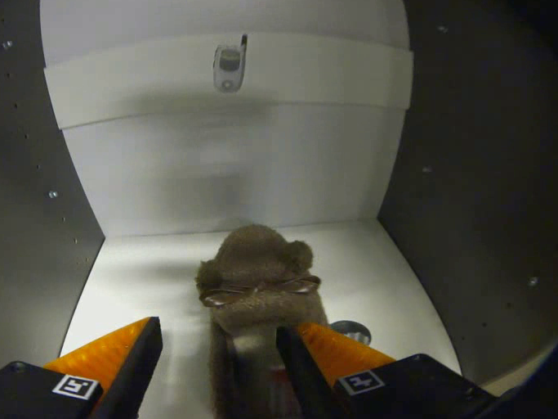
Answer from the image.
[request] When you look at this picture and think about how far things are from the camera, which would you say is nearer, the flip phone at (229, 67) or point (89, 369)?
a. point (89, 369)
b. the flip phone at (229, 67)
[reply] a. point (89, 369)
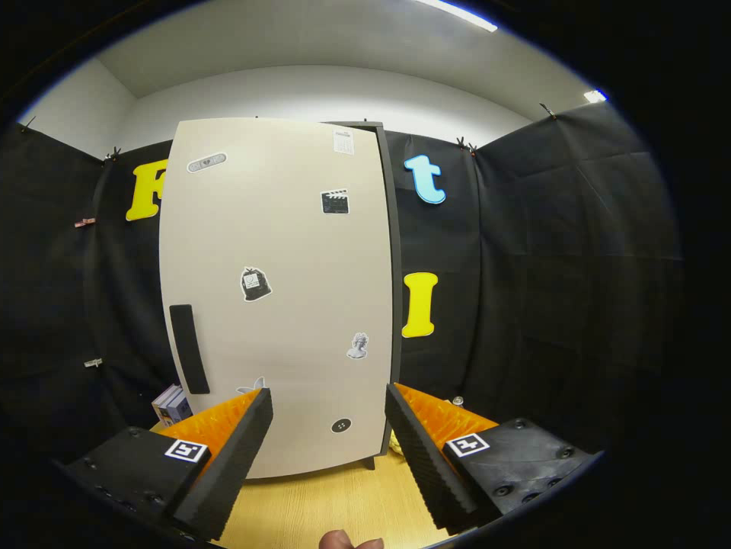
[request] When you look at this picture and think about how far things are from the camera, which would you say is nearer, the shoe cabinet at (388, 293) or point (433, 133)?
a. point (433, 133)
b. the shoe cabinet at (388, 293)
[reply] b. the shoe cabinet at (388, 293)
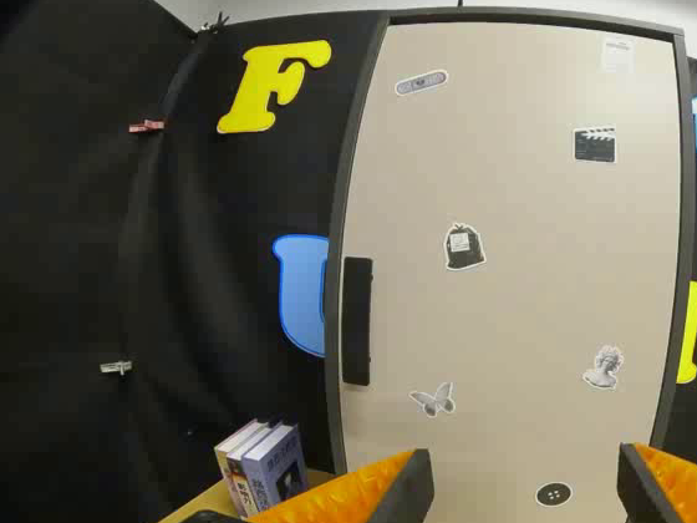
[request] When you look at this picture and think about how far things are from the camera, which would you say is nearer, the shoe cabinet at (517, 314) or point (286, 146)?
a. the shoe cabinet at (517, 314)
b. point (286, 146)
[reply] a. the shoe cabinet at (517, 314)
